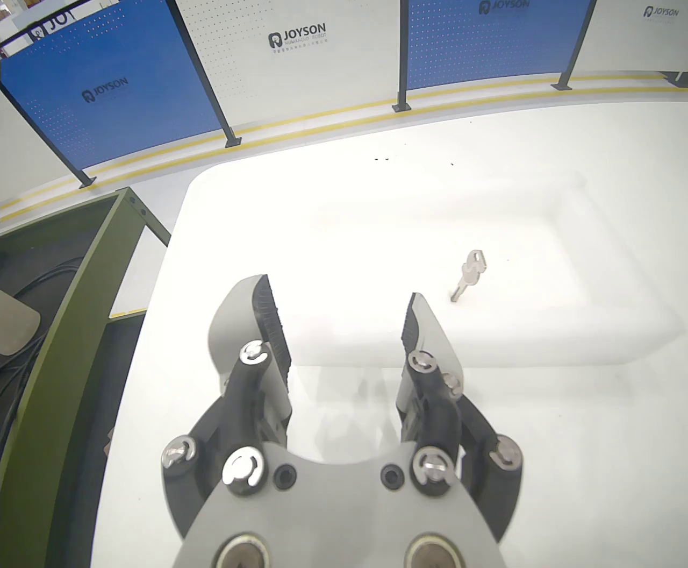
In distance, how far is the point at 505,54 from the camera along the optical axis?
1.88m

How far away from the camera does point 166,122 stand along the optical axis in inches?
78.50

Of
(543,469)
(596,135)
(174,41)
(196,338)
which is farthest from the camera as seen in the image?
(174,41)

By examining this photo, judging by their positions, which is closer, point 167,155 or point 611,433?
point 611,433

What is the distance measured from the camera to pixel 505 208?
224 mm

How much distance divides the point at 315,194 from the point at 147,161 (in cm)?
281.1

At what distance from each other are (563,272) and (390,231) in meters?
0.15

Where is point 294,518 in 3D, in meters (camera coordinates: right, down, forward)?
(-0.010, 0.046, 0.051)

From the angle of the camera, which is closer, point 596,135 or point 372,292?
point 372,292

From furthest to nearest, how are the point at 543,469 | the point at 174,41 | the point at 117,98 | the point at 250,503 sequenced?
1. the point at 117,98
2. the point at 174,41
3. the point at 543,469
4. the point at 250,503

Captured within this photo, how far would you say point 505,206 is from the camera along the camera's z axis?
222 mm

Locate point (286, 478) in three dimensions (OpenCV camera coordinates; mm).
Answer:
(-13, 44, 61)

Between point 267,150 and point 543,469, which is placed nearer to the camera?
point 543,469

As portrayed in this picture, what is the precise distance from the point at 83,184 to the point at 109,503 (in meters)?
3.31

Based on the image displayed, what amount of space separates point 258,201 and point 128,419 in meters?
0.26

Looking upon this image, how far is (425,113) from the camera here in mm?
1959

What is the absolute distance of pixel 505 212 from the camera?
0.746 ft

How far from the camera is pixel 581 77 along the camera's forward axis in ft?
6.63

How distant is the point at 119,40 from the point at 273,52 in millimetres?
1023

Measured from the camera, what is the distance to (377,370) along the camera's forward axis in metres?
0.19

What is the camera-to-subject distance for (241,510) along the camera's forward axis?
0.172 feet

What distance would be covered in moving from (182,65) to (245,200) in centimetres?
226.4

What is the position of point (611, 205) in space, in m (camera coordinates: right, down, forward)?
(0.290, -0.097, 0.252)
